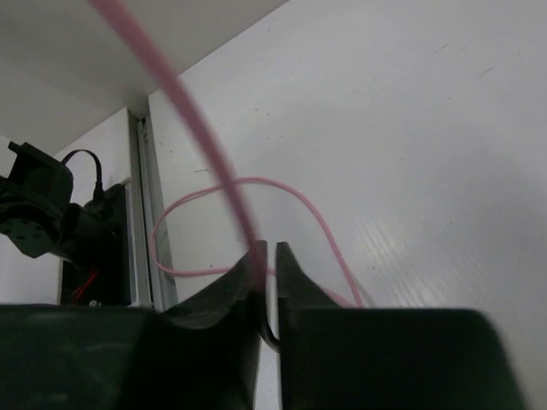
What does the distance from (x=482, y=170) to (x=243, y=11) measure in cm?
47.4

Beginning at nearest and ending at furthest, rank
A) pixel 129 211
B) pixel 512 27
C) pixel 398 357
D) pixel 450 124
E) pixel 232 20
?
pixel 398 357, pixel 450 124, pixel 512 27, pixel 129 211, pixel 232 20

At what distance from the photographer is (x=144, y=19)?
547 millimetres

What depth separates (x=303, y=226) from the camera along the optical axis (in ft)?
1.111

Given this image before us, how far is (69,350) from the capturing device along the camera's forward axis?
32 millimetres

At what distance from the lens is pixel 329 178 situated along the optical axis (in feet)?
1.162

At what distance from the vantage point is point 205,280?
0.358 meters

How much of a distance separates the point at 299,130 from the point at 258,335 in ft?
1.091

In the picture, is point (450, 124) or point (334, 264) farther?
point (450, 124)

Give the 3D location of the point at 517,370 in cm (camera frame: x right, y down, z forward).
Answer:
(15.2, 10.4, 21.1)

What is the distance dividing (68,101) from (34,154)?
29.4 cm

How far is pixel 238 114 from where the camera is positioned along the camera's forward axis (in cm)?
48.2

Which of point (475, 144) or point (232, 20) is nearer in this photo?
point (475, 144)

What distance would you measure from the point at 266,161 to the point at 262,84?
148 mm

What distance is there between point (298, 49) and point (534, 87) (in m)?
0.303

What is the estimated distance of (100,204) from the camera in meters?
0.485

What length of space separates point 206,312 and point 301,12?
1.903 feet

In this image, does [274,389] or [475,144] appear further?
[475,144]

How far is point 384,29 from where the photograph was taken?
440 mm

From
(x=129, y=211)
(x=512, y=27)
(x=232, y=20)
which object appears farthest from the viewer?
(x=232, y=20)

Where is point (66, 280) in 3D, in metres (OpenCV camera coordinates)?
(-0.267, 0.098, 0.452)

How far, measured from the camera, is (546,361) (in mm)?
207

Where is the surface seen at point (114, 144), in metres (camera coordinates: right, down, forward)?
(-0.263, -0.100, 0.581)
